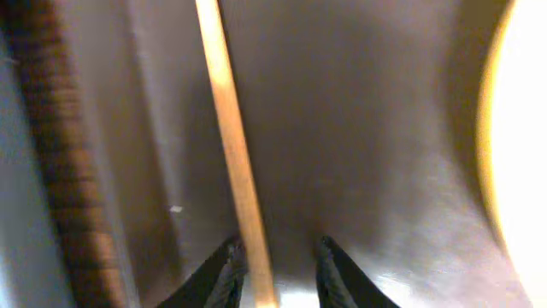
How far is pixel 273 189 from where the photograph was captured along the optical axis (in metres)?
0.10

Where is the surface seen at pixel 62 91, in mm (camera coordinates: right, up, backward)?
(-73, 21, -94)

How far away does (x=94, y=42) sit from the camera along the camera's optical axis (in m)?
0.09

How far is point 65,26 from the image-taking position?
0.303ft

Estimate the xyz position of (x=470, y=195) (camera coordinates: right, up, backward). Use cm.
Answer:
(6.4, -1.4, -9.0)

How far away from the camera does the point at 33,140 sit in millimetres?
91

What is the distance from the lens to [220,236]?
9.7 centimetres

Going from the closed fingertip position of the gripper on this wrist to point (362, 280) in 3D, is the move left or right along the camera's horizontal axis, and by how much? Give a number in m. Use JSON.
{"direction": "right", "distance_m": 0.021}

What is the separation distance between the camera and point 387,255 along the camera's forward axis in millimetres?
94

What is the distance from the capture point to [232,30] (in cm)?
9.1

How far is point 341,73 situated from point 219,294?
0.07m

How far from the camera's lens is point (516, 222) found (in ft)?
0.27

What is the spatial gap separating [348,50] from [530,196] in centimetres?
7.2

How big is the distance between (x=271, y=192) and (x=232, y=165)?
1.6 cm

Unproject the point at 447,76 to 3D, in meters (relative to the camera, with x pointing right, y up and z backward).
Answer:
(0.055, 0.025, -0.088)

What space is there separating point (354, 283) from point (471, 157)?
0.06 m

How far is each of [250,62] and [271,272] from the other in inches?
2.82

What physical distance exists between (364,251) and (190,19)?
0.10 meters

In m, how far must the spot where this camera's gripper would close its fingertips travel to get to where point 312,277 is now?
0.02

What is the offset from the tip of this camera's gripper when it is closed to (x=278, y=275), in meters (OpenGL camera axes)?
(0.002, -0.009, -0.002)

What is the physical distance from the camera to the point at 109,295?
0.325 feet
